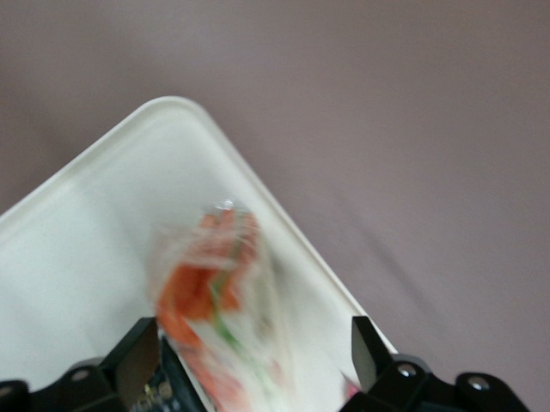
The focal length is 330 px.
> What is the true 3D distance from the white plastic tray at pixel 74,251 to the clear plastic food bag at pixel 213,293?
around 13.6 centimetres
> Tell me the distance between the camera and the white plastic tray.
around 24.9 centimetres
